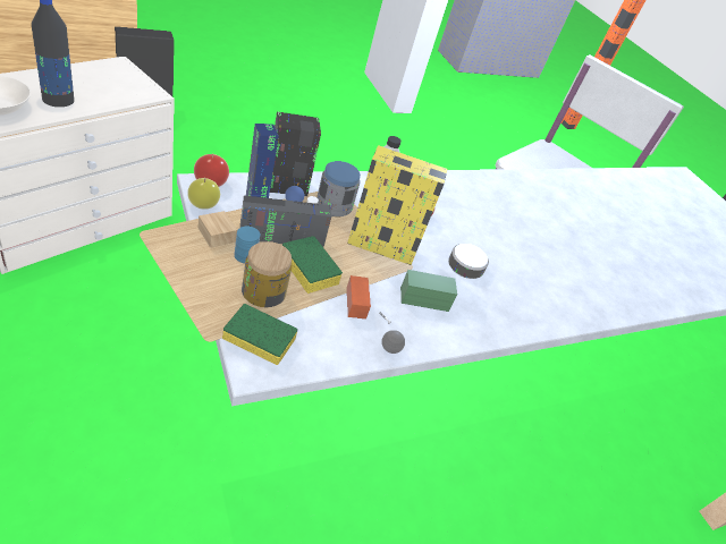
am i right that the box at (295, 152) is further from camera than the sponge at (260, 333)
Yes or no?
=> Yes.
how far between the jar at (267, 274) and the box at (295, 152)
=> ~358 mm.
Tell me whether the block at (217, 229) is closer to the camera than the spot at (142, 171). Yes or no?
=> Yes.
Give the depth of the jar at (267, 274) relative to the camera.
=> ~1013 mm.
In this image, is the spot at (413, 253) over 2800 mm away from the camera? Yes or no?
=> No.
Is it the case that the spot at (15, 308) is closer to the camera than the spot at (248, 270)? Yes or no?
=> No.
